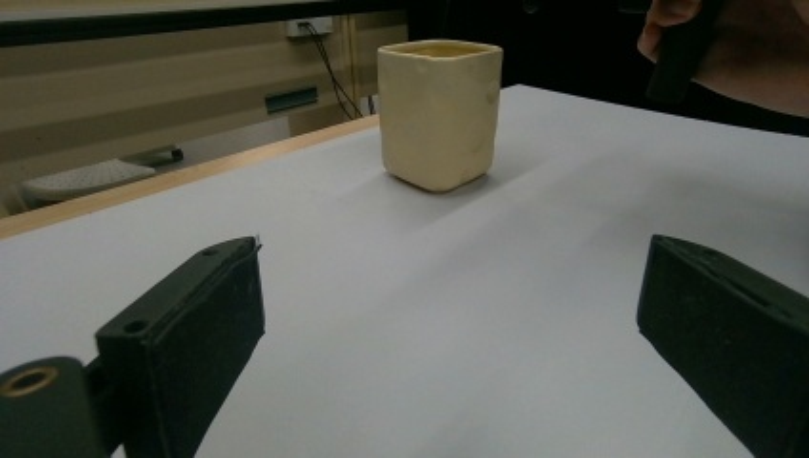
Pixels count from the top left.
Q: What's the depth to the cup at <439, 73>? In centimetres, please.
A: Looks like 29.4 cm.
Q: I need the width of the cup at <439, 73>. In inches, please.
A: 3.8 in wide.
